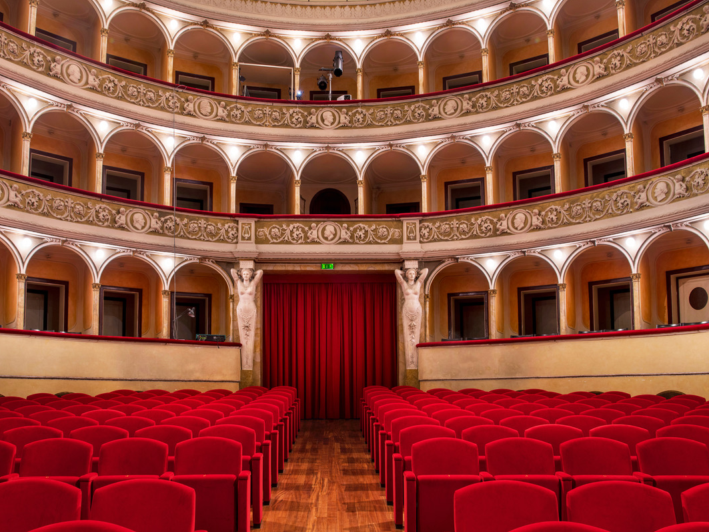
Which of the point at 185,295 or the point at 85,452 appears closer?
the point at 85,452

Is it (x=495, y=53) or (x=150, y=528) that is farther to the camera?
(x=495, y=53)

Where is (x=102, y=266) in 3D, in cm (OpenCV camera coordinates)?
(-598, 2, 1488)

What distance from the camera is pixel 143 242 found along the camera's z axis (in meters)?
15.3

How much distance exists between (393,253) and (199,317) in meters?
6.06

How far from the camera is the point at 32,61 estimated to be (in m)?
14.2

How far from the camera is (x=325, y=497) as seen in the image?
6472mm

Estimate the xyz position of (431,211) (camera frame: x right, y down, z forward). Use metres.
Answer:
(2.23, -1.60, 18.75)

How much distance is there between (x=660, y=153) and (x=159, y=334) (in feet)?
44.2

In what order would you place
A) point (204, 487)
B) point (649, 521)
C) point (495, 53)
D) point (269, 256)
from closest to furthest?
point (649, 521), point (204, 487), point (269, 256), point (495, 53)

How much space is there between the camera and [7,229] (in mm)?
12998

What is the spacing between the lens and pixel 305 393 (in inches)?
667

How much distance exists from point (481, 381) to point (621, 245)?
436 centimetres

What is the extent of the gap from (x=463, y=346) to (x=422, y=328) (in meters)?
1.90

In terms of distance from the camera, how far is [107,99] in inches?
617

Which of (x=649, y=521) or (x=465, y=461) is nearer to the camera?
(x=649, y=521)

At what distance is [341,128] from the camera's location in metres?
18.0

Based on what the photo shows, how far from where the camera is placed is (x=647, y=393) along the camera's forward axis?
37.6ft

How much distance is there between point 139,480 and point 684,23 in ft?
47.8

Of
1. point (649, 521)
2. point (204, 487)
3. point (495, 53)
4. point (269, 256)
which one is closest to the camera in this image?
point (649, 521)

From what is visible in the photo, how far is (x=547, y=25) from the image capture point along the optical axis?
1747 centimetres

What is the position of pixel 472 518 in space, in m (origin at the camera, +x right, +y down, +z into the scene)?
(0.60, 1.29, 3.28)

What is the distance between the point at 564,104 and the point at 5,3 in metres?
14.3
